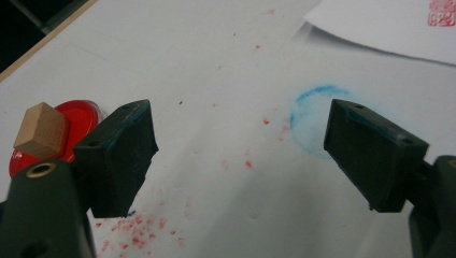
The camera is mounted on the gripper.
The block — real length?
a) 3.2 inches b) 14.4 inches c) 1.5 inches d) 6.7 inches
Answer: c
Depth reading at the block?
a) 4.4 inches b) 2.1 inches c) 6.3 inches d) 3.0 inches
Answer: c
